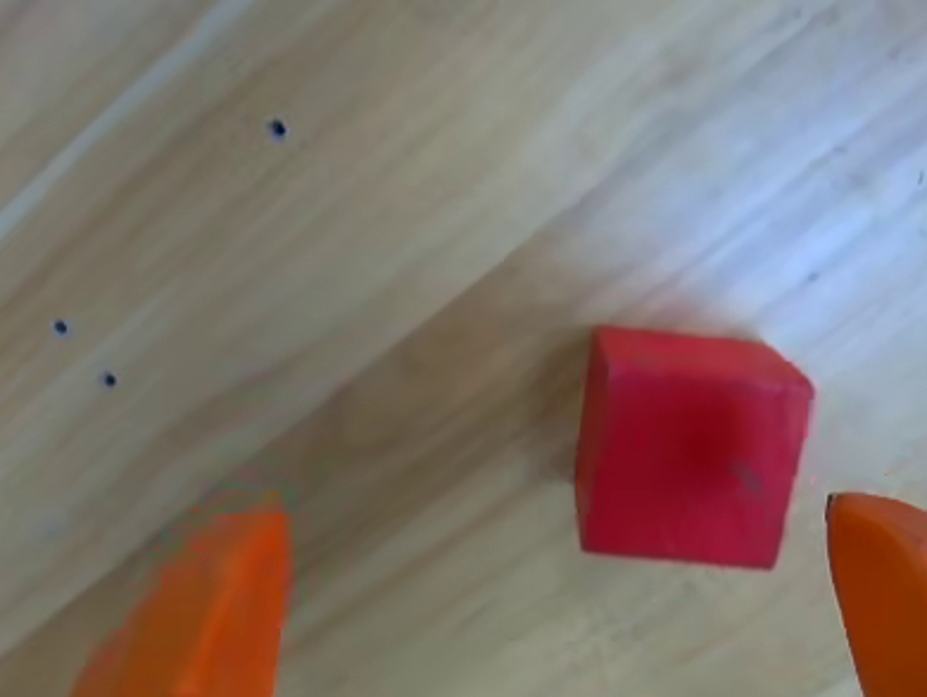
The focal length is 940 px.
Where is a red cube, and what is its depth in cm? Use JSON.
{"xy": [697, 422], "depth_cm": 18.0}
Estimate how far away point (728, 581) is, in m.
0.236
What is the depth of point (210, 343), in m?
0.219
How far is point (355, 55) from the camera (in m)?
0.197
